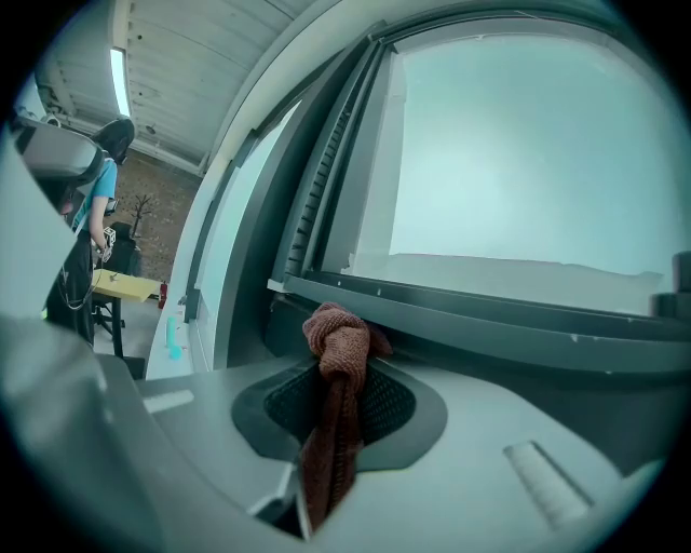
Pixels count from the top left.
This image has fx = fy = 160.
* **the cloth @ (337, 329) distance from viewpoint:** 0.091 m
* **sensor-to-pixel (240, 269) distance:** 0.158 m
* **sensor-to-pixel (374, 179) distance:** 0.220 m
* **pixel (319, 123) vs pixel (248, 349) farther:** pixel (319, 123)
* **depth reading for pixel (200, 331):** 1.049 m
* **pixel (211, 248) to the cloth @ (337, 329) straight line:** 1.644 m
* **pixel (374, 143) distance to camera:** 0.224 m
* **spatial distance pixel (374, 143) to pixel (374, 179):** 0.075 m
